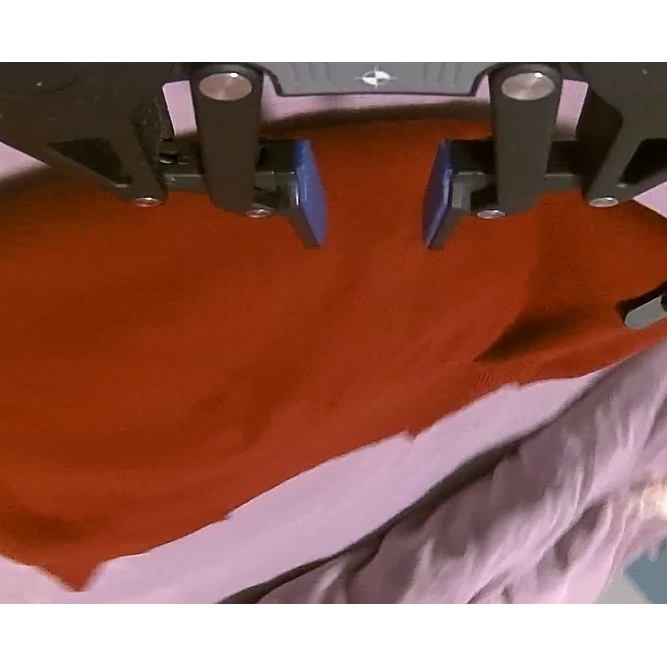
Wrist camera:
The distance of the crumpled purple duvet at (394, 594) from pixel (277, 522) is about 19.0cm.
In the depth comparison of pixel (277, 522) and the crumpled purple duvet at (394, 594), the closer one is pixel (277, 522).
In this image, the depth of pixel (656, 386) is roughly 67.6cm.
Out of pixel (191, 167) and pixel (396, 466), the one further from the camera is pixel (396, 466).
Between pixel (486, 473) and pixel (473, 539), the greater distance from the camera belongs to pixel (486, 473).
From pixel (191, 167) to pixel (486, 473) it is 65.2cm.
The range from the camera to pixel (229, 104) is 6.3cm.
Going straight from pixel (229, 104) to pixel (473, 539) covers 58.2cm.
